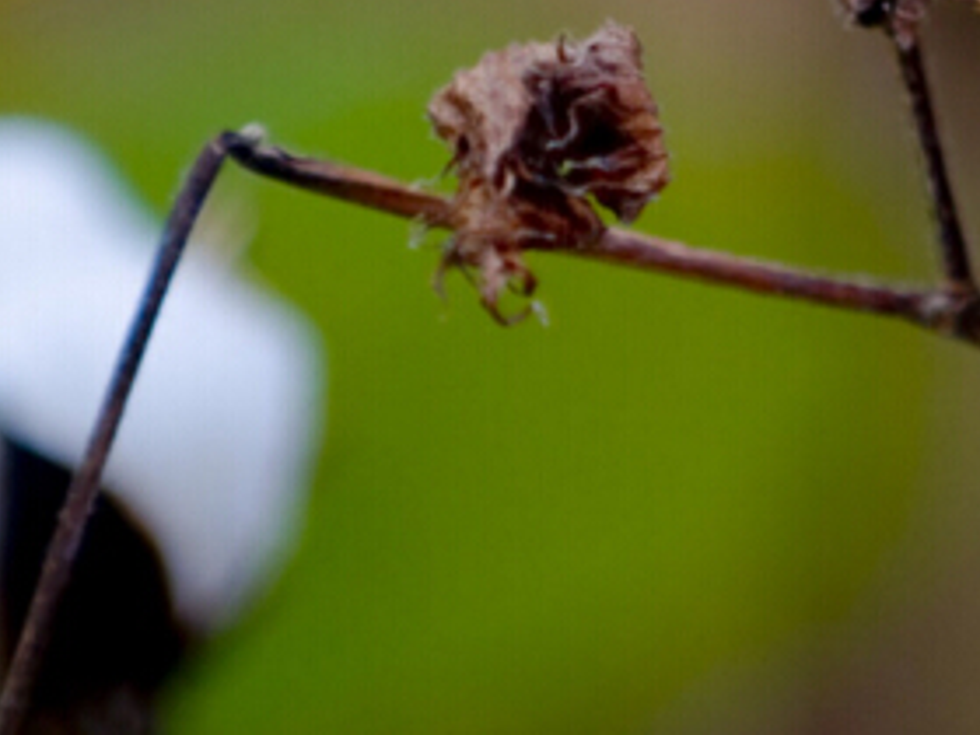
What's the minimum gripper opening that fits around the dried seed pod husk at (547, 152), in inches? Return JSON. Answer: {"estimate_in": 0.8}
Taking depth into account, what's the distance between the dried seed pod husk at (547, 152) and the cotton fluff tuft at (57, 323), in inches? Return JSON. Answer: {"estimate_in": 3.5}
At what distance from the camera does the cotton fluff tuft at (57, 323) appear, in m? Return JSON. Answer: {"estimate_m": 0.309}
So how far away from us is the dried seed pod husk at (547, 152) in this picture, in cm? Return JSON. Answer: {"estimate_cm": 24.0}
